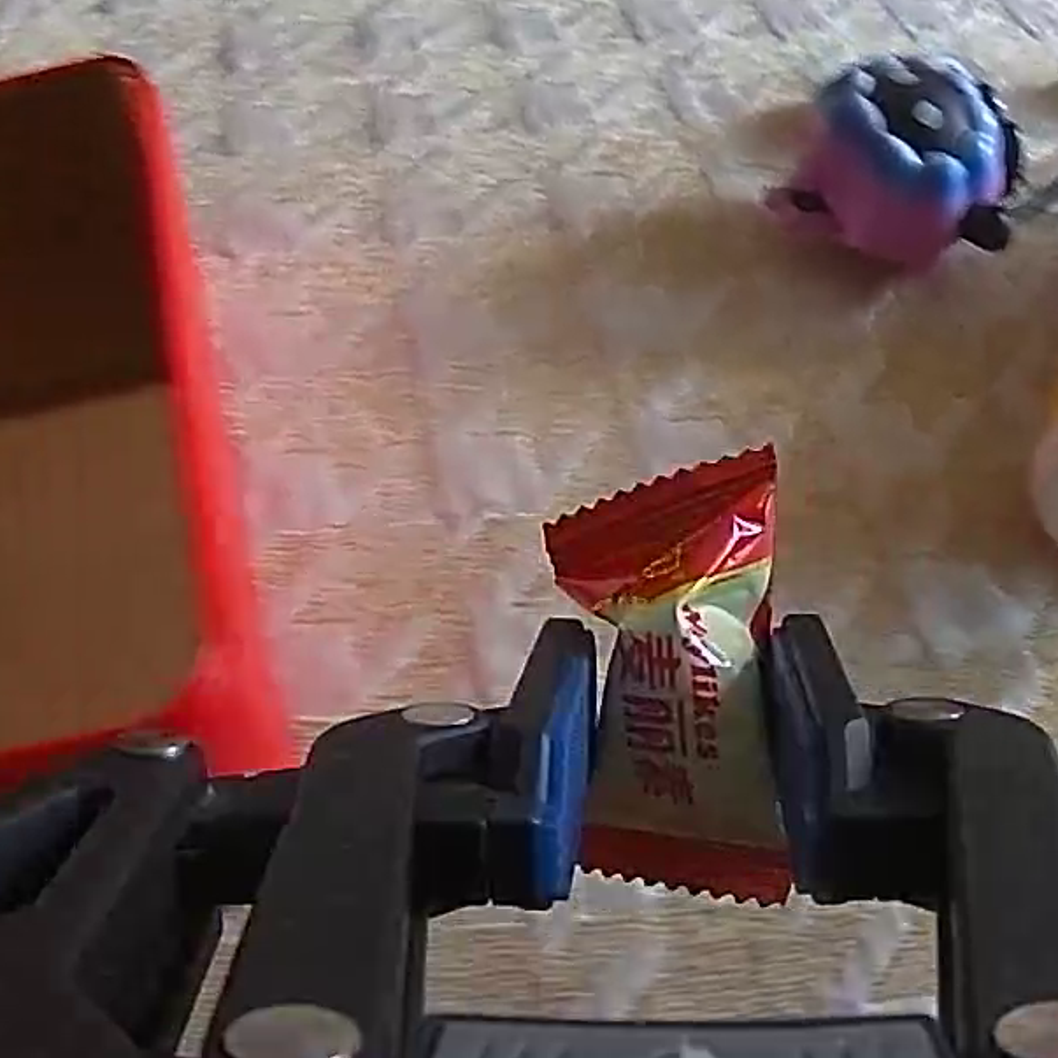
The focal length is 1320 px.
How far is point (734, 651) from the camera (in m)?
0.138
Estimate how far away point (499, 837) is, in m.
0.099
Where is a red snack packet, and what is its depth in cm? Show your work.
Pixel: (669, 558)
Endpoints: (658, 480), (674, 885)
Apparent size = sqrt((674 - 658)^2 + (885 - 480)^2) = 405 px
Actual size ≈ 4.7 cm
Depth = focal length * actual size / apparent size = 1320 * 4.7 / 405 = 15.3 cm
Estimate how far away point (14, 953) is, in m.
0.061
